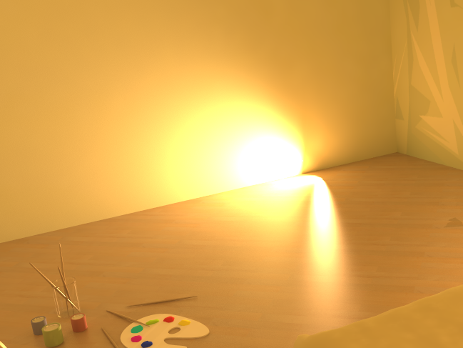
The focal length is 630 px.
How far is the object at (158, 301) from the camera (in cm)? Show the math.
Edges: (127, 306), (197, 296)
Actual span ≈ 32.0 cm
Apparent span = √((197 - 127)² + (306 - 296)²) = 71 px
Distance from the camera = focal length · actual span / apparent span = 630 · 32.0 / 71 = 283.9 cm
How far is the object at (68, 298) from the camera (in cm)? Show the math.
Edges: (60, 273), (70, 317)
Actual span ≈ 19.8 cm
Apparent span = √((70 - 60)² + (317 - 273)²) = 45 px
Distance from the camera = focal length · actual span / apparent span = 630 · 19.8 / 45 = 277.2 cm
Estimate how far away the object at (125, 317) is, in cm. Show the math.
Edges: (106, 310), (149, 326)
Actual span ≈ 19.6 cm
Apparent span = √((149 - 106)² + (326 - 310)²) = 46 px
Distance from the camera = focal length · actual span / apparent span = 630 · 19.6 / 46 = 268.4 cm
